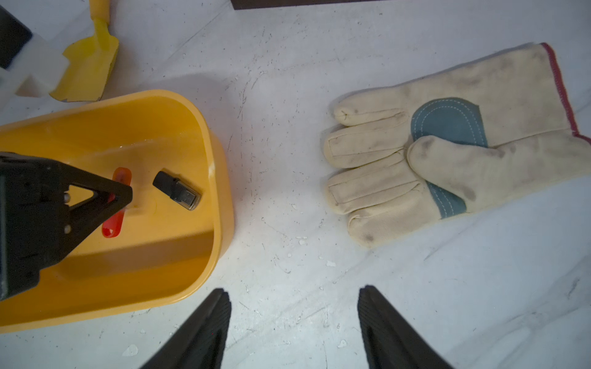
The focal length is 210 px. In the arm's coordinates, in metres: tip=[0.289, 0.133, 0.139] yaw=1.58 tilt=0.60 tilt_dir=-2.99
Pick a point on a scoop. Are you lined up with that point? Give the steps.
Scoop: at (91, 54)
Going straight down, the gripper lands at: (304, 248)
Error right in the image ≈ -0.263 m
Error up in the image ≈ 0.214 m
Image right, in the arm's axes = (cos(yaw), sin(yaw)) = (cos(1.58), sin(1.58)) = (-0.009, 1.000)
Image up, in the arm's axes = (-sin(yaw), cos(yaw)) = (-1.000, -0.009)
Move = error right × image right + error up × image up = -0.263 × (-0.009, 1.000) + 0.214 × (-1.000, -0.009) = (-0.212, -0.265) m
New position = tip + move = (0.289, 0.133) + (-0.212, -0.265) = (0.077, -0.132) m
Length of the move = √((-0.212)² + (-0.265)²) = 0.339 m
Lined up (within 0.02 m)? 0.339 ≥ 0.02, so no
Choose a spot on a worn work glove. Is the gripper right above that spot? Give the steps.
Worn work glove: at (460, 140)
Going straight down, the gripper lands at: (304, 248)
Error right in the image ≈ 0.159 m
Error up in the image ≈ 0.104 m
Image right, in the arm's axes = (cos(yaw), sin(yaw)) = (cos(1.58), sin(1.58)) = (-0.009, 1.000)
Image up, in the arm's axes = (-sin(yaw), cos(yaw)) = (-1.000, -0.009)
Move = error right × image right + error up × image up = 0.159 × (-0.009, 1.000) + 0.104 × (-1.000, -0.009) = (-0.105, 0.158) m
New position = tip + move = (0.289, 0.133) + (-0.105, 0.158) = (0.184, 0.291) m
Length of the move = √((-0.105)² + 0.158²) = 0.190 m
Lined up (within 0.02 m)? 0.190 ≥ 0.02, so no
